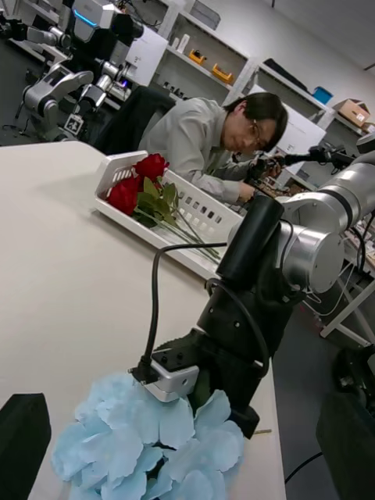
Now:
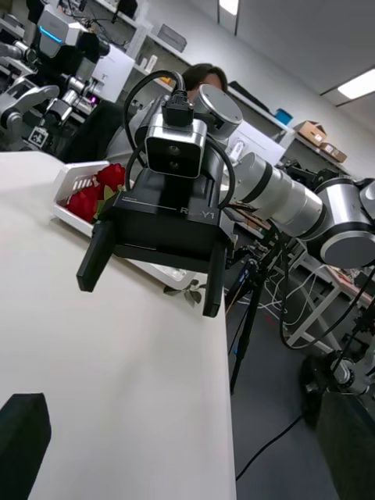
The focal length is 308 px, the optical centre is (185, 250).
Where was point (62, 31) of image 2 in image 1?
[97, 14]
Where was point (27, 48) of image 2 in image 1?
[62, 33]
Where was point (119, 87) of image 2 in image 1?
[152, 69]
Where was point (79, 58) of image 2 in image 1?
[112, 41]
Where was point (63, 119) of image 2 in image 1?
[97, 105]
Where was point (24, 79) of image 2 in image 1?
[60, 65]
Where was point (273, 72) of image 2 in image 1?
[313, 46]
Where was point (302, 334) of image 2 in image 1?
[337, 326]
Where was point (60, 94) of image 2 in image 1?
[94, 80]
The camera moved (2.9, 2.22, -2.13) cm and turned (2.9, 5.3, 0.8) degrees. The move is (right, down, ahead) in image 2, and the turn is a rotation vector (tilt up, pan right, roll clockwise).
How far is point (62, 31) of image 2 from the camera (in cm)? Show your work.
Match in image 1: (97, 14)
Lens distortion: too large to triangulate
Depth by eye ~ 180.7 cm
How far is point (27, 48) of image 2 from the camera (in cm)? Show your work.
Match in image 1: (62, 33)
Lens distortion: too large to triangulate
Depth by eye ~ 193.6 cm
